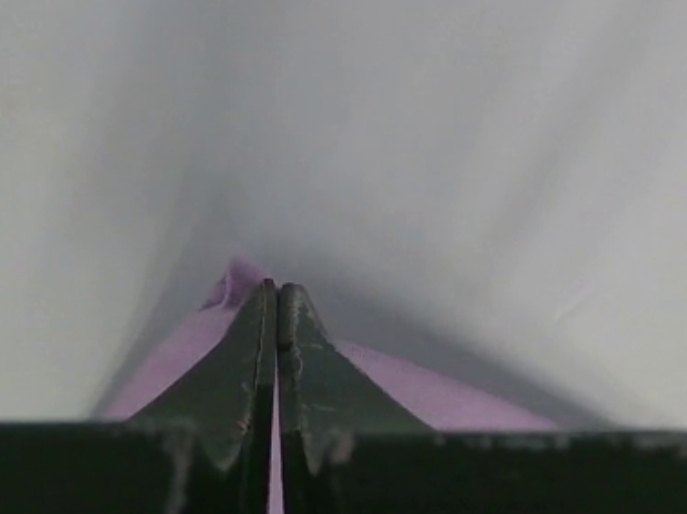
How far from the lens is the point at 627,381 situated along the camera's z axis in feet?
0.592

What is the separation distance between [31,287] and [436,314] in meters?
0.095

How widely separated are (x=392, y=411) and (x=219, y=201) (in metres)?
0.086

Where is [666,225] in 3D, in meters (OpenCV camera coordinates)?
(0.074, -0.008, 0.171)

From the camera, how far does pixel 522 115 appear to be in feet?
0.528

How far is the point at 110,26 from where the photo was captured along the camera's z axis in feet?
0.480

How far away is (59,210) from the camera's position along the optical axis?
0.508ft

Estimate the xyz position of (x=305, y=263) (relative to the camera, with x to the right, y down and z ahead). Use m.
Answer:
(-0.010, 0.001, 0.164)

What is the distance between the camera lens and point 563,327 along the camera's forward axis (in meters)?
0.175

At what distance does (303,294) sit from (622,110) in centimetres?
8.5

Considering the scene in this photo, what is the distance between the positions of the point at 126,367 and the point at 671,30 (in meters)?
0.146

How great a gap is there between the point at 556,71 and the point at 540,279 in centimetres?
4.8

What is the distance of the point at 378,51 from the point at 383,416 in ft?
0.313

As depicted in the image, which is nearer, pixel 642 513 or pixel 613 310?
pixel 642 513

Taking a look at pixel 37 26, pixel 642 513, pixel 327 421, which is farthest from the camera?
pixel 37 26

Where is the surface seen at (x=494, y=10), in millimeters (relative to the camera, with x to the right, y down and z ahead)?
(32, -54, 154)

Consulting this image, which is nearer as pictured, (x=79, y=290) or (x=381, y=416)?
(x=381, y=416)

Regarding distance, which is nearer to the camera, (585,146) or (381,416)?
(381,416)

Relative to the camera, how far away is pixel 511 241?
168mm

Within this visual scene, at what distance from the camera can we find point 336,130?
0.516ft

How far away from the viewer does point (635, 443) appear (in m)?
0.035

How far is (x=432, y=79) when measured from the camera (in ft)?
0.514

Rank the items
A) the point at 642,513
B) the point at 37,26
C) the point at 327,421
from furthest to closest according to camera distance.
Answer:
the point at 37,26 > the point at 327,421 > the point at 642,513
